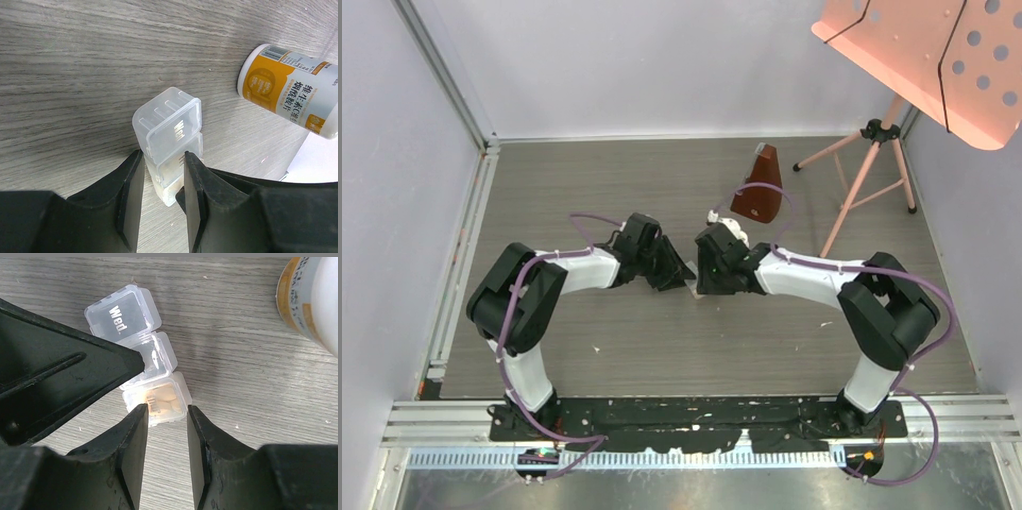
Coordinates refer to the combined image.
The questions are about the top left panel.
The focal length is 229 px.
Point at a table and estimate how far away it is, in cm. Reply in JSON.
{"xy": [48, 63], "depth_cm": 8.7}
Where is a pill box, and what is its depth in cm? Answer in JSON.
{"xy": [170, 118], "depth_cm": 11.9}
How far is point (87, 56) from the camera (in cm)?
9.6
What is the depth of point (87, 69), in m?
0.099
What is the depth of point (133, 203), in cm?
9.1
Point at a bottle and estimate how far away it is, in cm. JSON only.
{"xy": [312, 101], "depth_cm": 15.3}
